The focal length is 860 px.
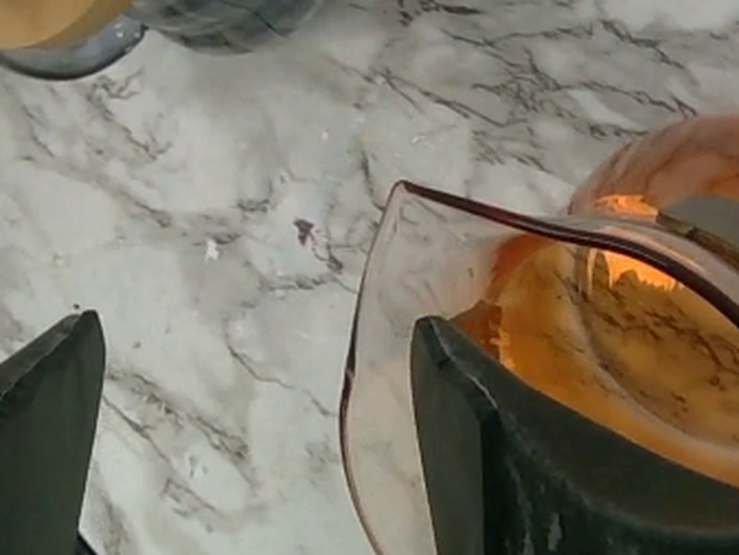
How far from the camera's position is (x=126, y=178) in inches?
13.65

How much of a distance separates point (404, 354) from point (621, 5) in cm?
13.6

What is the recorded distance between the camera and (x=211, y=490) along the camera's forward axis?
35.4cm

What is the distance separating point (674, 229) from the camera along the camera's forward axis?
133 mm

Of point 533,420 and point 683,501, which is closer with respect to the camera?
point 683,501

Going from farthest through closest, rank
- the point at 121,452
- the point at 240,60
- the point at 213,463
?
the point at 121,452 → the point at 213,463 → the point at 240,60

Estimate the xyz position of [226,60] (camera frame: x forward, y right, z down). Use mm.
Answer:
(306, -52, -79)

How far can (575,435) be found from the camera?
9.4cm

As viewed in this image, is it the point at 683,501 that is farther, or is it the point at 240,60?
the point at 240,60

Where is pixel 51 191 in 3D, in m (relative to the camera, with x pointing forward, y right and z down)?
(0.376, -0.144, -0.039)

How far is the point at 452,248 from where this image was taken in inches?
5.63

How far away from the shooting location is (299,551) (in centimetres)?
33.4

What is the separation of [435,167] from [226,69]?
91mm

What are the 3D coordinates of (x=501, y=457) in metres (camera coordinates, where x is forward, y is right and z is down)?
(0.090, 0.013, 0.018)

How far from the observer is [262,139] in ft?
0.999

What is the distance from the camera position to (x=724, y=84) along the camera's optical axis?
222 millimetres

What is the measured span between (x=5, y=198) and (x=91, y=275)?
0.068m

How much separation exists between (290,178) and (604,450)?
22.4 centimetres

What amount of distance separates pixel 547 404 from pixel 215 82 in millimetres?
238

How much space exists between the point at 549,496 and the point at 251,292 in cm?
25.4

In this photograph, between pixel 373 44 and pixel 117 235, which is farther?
pixel 117 235

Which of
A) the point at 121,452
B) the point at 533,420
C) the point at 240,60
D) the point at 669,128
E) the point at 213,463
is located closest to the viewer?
the point at 533,420

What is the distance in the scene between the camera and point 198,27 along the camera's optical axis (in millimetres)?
261
